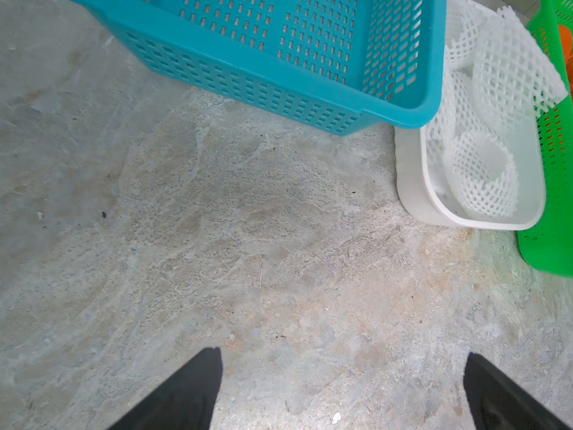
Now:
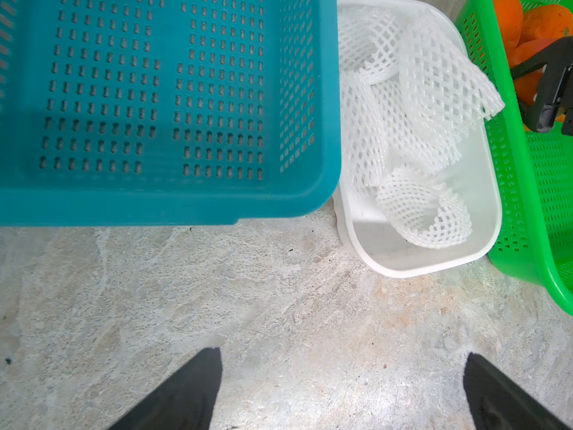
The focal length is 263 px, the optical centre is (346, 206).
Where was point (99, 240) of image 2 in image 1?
[198, 135]
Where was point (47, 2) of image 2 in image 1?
out of view
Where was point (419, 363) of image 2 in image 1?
[450, 327]
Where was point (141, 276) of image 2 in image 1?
[228, 175]
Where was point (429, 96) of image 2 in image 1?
[497, 81]
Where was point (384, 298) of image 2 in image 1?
[426, 259]
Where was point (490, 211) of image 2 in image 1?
[535, 196]
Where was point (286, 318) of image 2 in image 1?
[342, 251]
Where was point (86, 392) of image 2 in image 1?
[162, 264]
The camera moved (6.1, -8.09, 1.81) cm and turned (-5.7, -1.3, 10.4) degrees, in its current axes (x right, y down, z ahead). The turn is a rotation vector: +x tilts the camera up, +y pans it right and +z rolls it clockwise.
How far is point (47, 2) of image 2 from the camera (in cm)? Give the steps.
Match in image 1: out of view, so can't triangulate
Depth by eye ≈ 21.6 cm
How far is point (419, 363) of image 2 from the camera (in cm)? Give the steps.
Match in image 1: (450, 327)
Lens distortion: small, but non-square pixels can throw off triangulation
Depth by eye ≈ 27.4 cm
